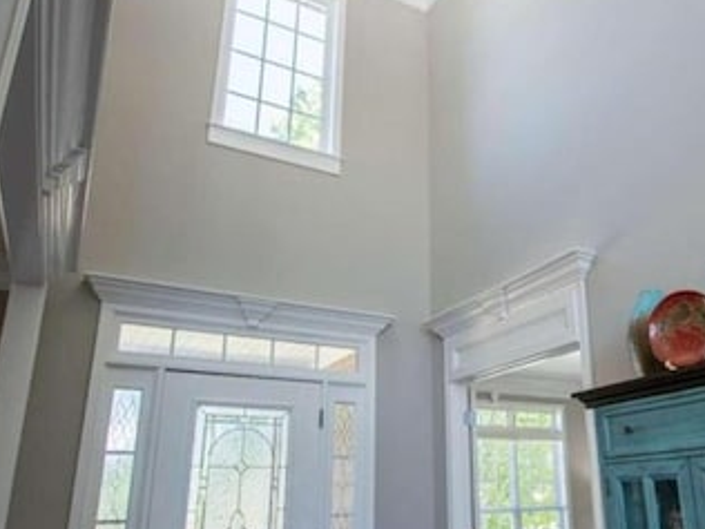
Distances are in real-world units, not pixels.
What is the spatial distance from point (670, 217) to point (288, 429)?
8.64ft

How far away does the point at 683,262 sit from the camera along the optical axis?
2739 mm

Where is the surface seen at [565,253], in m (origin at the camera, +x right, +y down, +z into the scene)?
(1.15, -0.06, 3.33)

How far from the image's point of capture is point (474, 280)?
4404mm

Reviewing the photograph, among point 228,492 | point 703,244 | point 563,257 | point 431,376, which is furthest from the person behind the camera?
point 431,376

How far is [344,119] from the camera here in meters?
5.25

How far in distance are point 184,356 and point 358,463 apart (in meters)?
1.30

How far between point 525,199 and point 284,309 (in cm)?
172

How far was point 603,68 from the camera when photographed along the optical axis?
11.6ft

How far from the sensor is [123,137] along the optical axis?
446 centimetres

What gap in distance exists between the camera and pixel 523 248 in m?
3.95

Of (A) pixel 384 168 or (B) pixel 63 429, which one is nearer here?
(B) pixel 63 429

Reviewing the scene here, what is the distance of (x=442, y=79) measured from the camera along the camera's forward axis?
17.7 ft

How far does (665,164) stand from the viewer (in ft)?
9.67

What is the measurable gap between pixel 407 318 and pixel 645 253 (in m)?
2.12

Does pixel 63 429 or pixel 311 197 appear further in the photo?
pixel 311 197

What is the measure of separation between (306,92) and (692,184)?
3328 mm

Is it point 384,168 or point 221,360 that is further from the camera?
point 384,168

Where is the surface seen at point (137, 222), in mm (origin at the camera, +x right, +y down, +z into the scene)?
(-1290, -249, 4304)

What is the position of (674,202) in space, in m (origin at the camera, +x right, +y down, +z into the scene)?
(1.51, -0.29, 2.86)

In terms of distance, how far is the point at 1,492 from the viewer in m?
3.53

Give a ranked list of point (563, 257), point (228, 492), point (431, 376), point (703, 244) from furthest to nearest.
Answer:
point (431, 376) → point (228, 492) → point (563, 257) → point (703, 244)

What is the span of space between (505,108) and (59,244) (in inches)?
112
